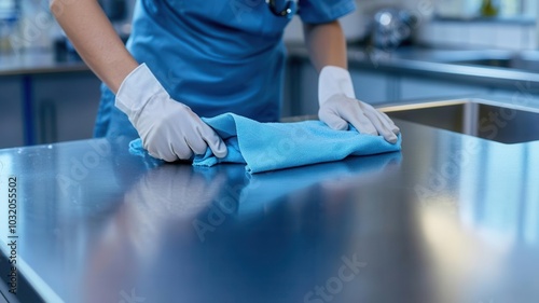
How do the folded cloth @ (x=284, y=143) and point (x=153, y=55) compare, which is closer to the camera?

the folded cloth @ (x=284, y=143)

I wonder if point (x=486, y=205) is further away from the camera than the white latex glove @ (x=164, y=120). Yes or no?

no

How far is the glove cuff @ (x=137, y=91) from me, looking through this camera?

approximately 5.6 feet

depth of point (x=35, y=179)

approximately 5.0 feet

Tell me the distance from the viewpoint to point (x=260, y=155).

approximately 5.1 feet

